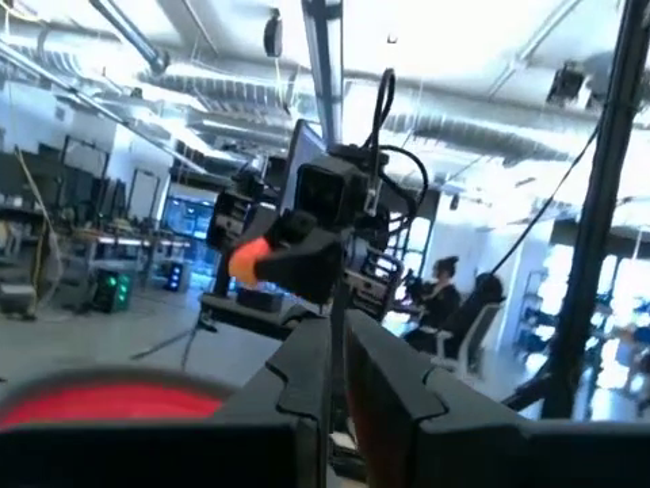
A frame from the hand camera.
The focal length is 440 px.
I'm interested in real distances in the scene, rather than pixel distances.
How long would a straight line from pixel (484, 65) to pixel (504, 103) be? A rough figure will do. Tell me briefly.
It comes to 0.6 m.
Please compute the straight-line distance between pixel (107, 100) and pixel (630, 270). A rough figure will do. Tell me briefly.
Estimated: 6.3 m.
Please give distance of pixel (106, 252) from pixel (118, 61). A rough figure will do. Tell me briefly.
That's roughly 2.1 m.
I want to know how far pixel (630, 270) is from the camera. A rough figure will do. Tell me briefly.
Roughly 5.0 m.
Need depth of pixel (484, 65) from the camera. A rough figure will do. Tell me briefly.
3.7 m or so.
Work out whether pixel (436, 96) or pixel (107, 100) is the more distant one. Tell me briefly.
Pixel (107, 100) lies farther out.
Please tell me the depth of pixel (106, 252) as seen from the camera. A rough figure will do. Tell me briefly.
It's about 5.0 m away.
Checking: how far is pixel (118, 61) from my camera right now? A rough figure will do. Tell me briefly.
Roughly 4.6 m.
